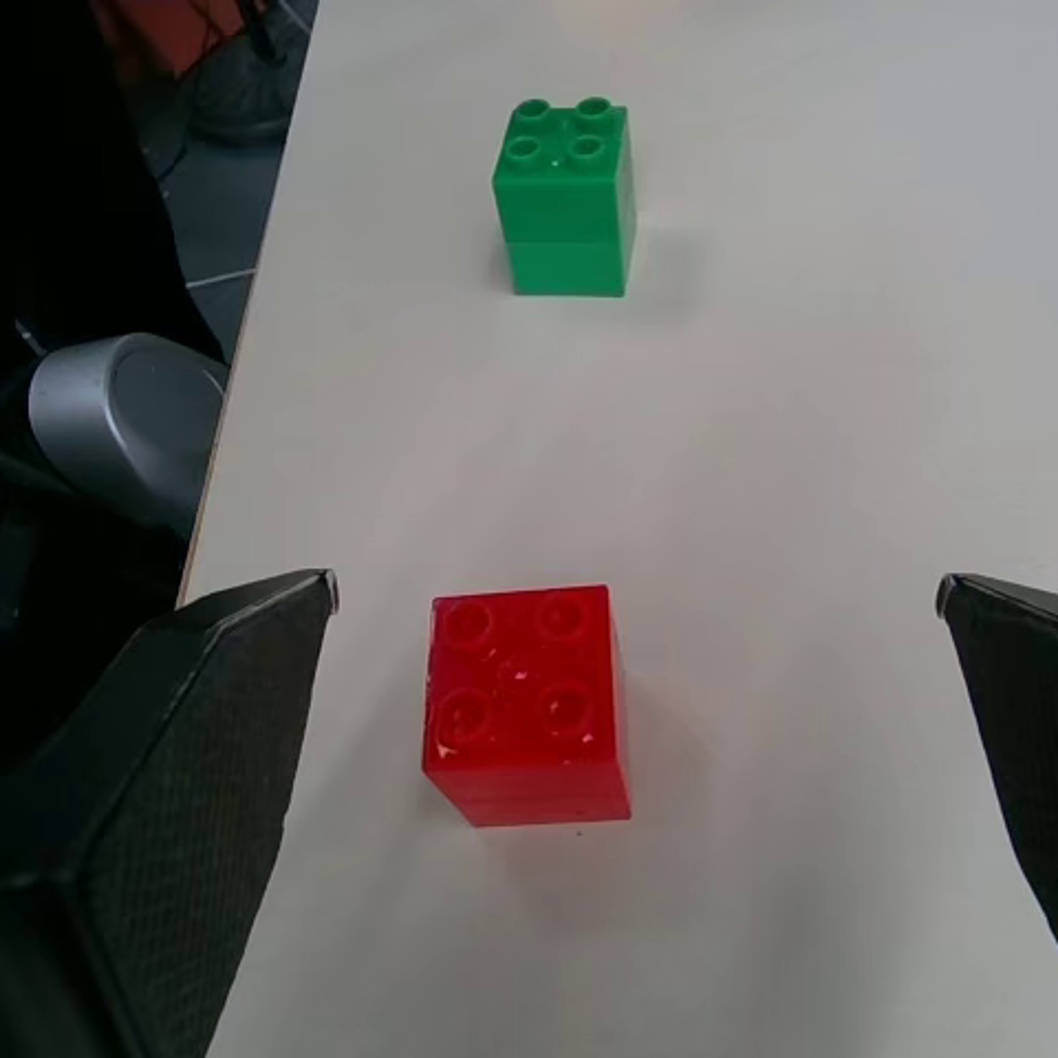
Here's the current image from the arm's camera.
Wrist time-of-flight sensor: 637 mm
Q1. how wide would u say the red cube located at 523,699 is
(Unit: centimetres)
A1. 3.0cm

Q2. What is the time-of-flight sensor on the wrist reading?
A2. 637 mm

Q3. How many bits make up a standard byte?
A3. Eight

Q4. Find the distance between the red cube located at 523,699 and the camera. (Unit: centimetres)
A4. 13.6cm

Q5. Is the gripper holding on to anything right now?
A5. No, nothing

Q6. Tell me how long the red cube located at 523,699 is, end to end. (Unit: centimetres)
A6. 4.2cm

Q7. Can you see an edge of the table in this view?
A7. Yes, on the left

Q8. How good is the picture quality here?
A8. The picture is fairly clear but a little soft, with even lighting on the tabletop.

